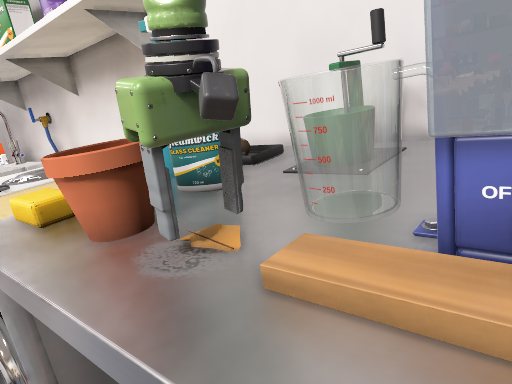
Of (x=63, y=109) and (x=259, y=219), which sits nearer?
(x=259, y=219)

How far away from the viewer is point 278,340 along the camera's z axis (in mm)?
206

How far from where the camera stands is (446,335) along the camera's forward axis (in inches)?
7.14

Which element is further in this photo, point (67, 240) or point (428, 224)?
point (67, 240)

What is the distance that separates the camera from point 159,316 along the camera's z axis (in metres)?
0.250

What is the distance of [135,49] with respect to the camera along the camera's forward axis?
3.834 feet

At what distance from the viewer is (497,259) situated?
235 millimetres

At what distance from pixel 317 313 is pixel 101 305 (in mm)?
167

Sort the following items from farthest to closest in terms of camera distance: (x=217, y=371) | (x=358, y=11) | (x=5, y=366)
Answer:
(x=5, y=366) > (x=358, y=11) > (x=217, y=371)

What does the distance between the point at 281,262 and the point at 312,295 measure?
0.109 feet

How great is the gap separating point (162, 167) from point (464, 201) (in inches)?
9.02

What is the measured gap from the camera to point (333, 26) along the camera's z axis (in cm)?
73.1

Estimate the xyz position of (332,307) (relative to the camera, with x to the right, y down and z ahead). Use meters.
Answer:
(0.048, 0.072, 0.225)

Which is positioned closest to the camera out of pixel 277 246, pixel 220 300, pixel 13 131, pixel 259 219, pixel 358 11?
pixel 220 300

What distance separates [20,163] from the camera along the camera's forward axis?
2.075 metres

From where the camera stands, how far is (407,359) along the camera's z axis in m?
0.177

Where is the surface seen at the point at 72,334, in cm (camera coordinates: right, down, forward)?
(-14.1, 11.0, 27.6)

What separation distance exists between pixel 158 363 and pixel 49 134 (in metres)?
1.879

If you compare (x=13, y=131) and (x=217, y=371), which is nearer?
(x=217, y=371)

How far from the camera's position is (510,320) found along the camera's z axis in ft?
0.536

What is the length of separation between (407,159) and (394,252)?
0.359 m

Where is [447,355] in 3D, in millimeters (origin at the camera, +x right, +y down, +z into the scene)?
(94, 80, 176)

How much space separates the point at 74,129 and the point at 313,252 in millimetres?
1658
